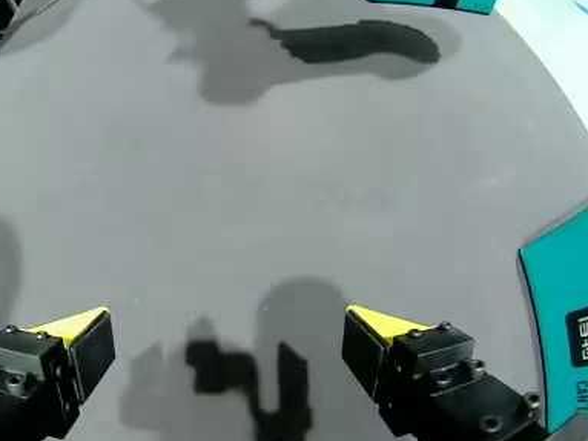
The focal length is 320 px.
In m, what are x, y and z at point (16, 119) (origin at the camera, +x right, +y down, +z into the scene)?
(-0.322, -0.118, 0.266)

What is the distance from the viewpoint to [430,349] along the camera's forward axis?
7.1cm

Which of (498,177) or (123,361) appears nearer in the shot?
(123,361)

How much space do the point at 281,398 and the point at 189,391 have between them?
67 mm

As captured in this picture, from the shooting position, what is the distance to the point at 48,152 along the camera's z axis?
0.257 meters

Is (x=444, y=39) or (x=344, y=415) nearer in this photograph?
(x=344, y=415)

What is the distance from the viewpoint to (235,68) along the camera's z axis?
322mm

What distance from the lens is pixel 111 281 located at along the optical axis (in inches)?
8.86

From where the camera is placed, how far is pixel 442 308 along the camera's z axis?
25.3 centimetres

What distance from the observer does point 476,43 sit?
0.412 meters

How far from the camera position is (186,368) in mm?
212

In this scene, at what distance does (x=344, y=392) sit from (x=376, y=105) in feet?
0.896

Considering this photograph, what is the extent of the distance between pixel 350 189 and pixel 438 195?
0.091 metres

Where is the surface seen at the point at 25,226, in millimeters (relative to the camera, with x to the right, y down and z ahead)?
(-245, 11, 227)

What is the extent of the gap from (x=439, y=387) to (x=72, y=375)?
0.307 feet

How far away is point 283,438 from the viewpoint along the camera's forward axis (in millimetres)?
201

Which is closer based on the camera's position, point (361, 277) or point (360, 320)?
point (360, 320)

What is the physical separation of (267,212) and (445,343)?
0.204 metres

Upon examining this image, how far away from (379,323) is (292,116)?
0.249m

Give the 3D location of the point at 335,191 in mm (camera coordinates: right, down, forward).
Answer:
(36, -25, 280)

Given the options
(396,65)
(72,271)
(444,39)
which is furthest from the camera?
(444,39)

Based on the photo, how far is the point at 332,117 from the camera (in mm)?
310

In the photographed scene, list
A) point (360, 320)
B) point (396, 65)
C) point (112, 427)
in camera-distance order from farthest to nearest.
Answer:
point (396, 65)
point (112, 427)
point (360, 320)
